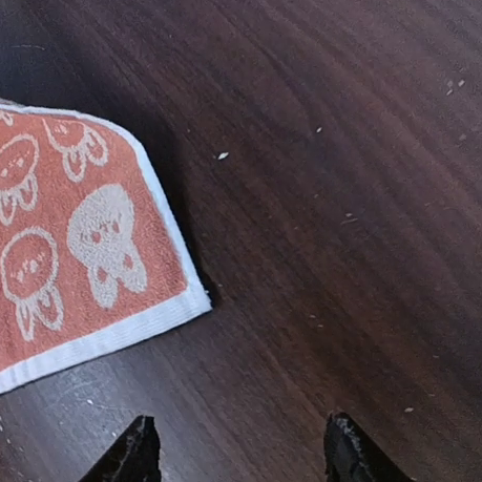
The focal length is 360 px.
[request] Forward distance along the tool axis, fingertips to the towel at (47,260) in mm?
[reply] Approx. 104 millimetres.
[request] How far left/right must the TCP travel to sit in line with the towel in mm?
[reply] 111 millimetres to the left.
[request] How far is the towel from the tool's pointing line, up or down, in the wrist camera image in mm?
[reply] 2 millimetres up.
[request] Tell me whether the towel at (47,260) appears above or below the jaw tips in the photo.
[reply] Above.
